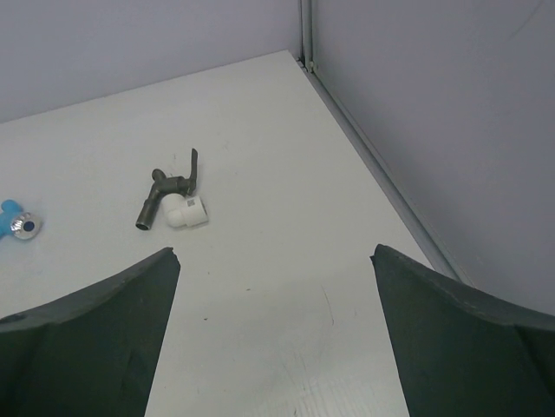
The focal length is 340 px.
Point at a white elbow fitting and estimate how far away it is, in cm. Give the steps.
Location: (182, 212)
Endpoints: (164, 215), (202, 204)
Span in the image = √((202 − 164)² + (215 − 204)²) = 40 px
Actual span ≈ 5.4 cm
Distance from the camera = focal length × actual span / span in the image = 340 × 5.4 / 40 = 45.9 cm
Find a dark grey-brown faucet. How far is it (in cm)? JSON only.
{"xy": [165, 186], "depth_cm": 49.2}
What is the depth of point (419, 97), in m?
0.408
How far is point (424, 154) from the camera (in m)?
0.430
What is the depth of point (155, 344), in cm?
12.3
